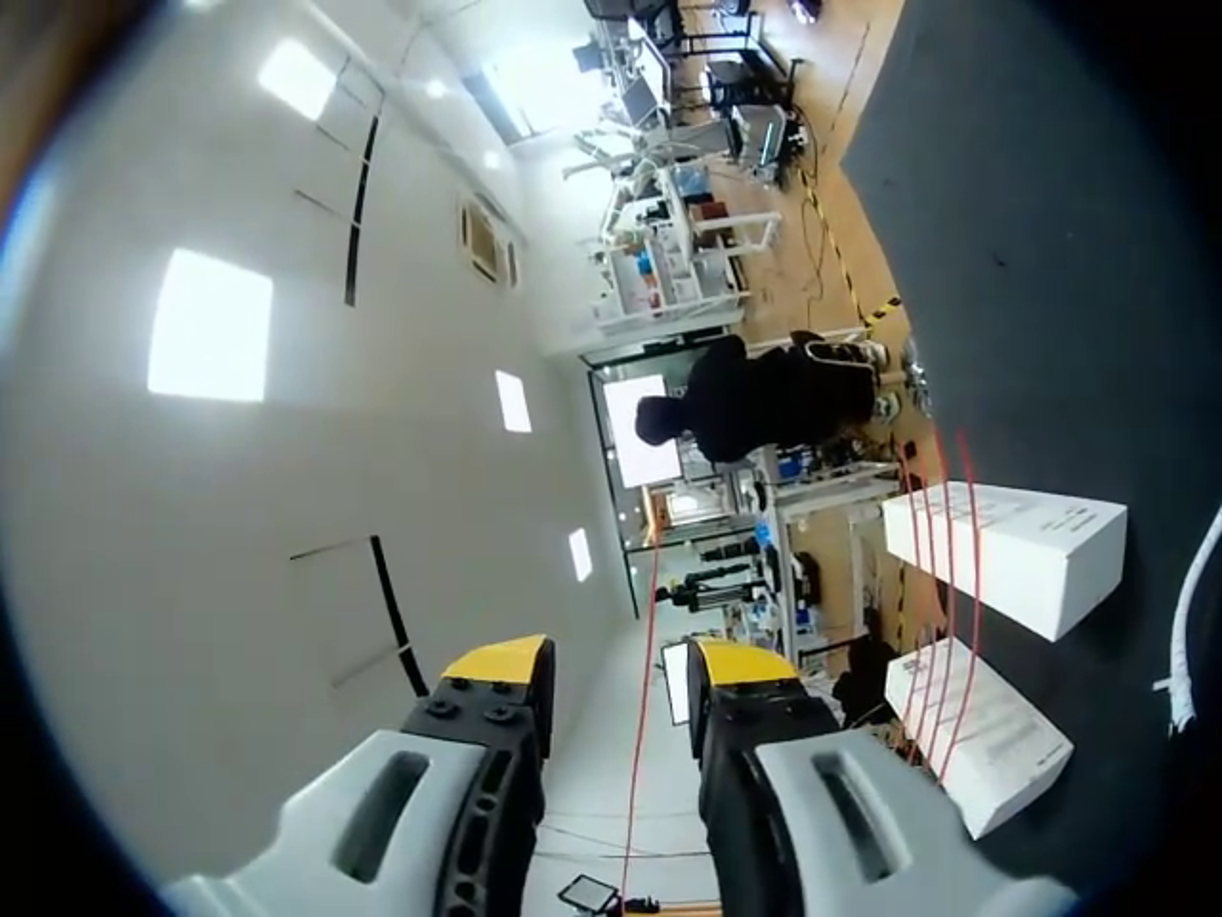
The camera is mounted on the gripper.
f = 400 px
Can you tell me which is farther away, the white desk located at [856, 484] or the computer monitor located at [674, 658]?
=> the computer monitor
